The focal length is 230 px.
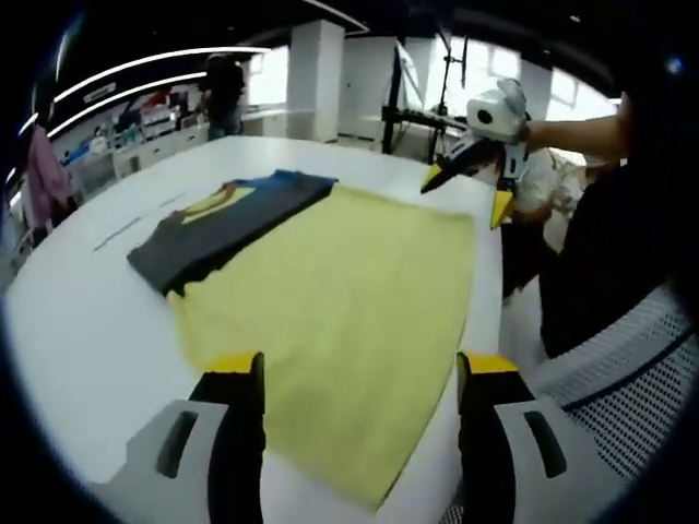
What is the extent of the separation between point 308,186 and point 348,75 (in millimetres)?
5188

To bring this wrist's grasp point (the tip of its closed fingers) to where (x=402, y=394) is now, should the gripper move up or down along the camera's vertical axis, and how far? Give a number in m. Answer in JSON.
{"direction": "down", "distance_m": 0.041}

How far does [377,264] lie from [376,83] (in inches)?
200.26

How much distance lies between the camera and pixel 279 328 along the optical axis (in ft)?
0.539

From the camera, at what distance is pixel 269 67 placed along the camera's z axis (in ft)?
11.834

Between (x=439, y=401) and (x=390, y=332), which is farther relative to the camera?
(x=390, y=332)

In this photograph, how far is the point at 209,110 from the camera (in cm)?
155.0

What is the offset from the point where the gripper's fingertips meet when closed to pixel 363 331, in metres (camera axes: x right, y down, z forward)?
(0.005, 0.007, 0.048)

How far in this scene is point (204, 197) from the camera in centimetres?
34.4

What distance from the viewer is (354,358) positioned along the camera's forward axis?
15.3cm

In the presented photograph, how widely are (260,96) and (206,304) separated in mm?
5765

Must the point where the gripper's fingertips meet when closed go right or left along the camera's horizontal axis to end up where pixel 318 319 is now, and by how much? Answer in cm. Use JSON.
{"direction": "left", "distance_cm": 3.0}

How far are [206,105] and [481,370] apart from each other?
2586 millimetres

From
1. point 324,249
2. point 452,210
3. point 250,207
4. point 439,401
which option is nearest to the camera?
point 439,401

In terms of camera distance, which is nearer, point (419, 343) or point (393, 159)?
point (419, 343)

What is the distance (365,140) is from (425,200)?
16.006 feet

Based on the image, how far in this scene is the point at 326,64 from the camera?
3.193 meters

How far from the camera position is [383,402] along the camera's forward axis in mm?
128

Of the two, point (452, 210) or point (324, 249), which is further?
point (452, 210)

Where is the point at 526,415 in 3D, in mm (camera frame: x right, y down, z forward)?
(56, 53, 48)

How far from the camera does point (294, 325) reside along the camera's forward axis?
0.168m

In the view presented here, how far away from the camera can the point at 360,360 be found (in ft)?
0.498

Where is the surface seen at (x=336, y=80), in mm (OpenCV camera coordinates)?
(-452, -3495, 3616)

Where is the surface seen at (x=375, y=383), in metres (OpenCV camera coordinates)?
(0.010, 0.085, 0.138)

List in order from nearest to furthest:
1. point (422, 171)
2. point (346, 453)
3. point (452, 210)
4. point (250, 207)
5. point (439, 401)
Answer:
point (346, 453) < point (439, 401) < point (250, 207) < point (452, 210) < point (422, 171)

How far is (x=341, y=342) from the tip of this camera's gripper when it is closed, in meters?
0.041

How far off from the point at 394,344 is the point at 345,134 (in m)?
5.344
